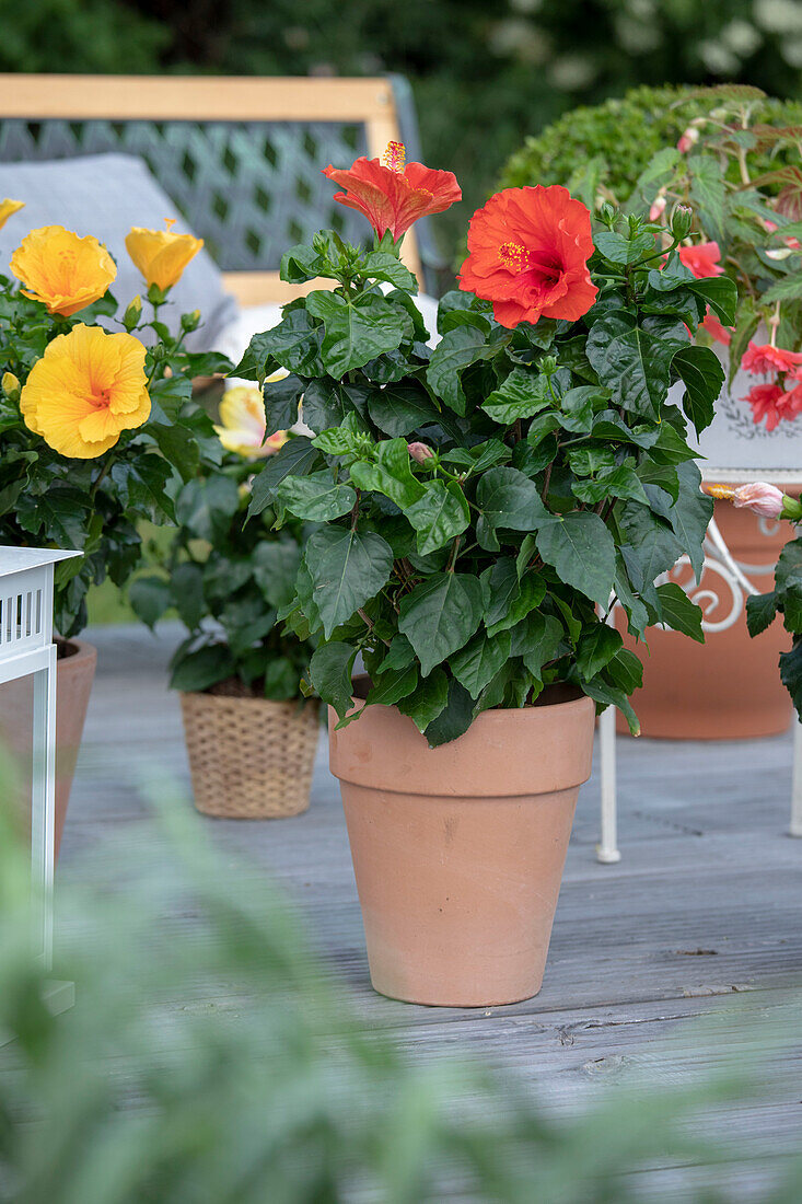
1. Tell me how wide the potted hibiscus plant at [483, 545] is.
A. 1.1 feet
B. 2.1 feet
A. 1.1 feet
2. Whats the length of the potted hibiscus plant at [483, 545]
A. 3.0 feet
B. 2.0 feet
B. 2.0 feet
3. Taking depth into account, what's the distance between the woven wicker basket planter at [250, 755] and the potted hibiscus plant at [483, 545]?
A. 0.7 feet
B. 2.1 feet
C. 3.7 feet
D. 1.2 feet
B. 2.1 feet
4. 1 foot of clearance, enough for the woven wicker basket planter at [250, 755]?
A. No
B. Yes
B. Yes
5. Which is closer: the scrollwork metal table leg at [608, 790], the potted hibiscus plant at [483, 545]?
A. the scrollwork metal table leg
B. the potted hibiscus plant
B. the potted hibiscus plant
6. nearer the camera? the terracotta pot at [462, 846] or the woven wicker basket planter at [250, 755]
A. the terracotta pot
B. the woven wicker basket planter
A. the terracotta pot
